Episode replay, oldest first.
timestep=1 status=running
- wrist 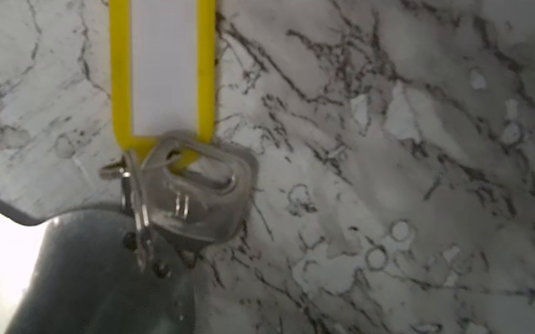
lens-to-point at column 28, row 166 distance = 91 mm
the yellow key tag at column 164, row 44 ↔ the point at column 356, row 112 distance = 45 mm
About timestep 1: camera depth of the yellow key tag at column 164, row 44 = 92 mm
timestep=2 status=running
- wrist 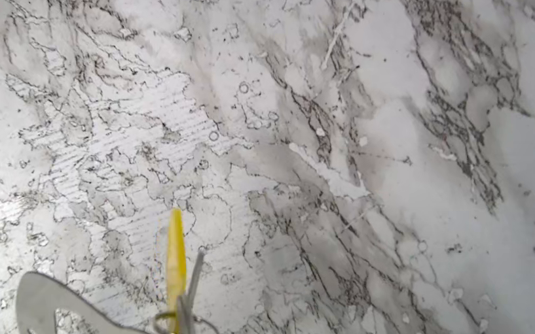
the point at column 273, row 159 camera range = 242 mm
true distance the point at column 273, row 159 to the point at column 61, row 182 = 116 mm
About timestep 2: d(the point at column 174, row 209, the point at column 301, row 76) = 99 mm
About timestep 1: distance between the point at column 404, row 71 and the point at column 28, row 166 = 86 mm
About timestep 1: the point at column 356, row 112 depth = 102 mm
